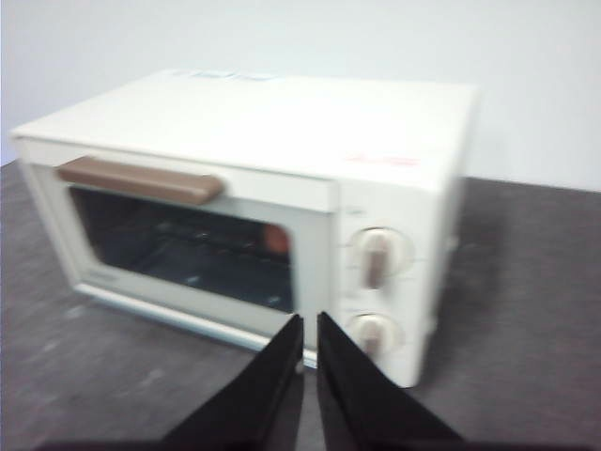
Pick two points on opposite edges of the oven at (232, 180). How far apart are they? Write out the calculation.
Physical size ≈ 26.7 cm
Endpoints: (206, 335), (251, 77)
Size in the image = √((251 − 206)² + (335 − 77)²) = 262 px
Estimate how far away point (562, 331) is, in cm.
40.5
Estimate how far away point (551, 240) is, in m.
0.527
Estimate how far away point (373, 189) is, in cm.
25.2
